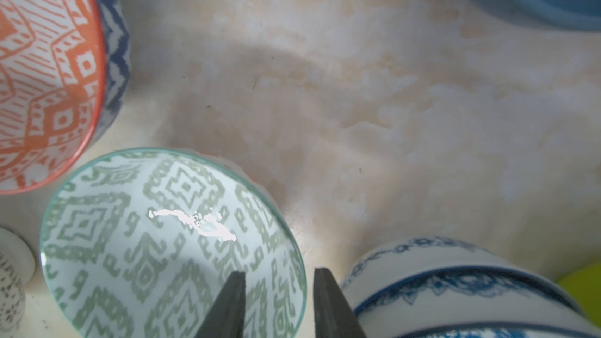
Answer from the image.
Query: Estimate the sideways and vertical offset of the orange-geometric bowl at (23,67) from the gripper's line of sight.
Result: 13.3 cm to the left and 6.3 cm up to line up with the orange-geometric bowl at (23,67).
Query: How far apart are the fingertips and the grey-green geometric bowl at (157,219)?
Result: Close to 7.2 cm.
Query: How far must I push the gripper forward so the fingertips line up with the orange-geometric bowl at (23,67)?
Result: About 6.3 cm.
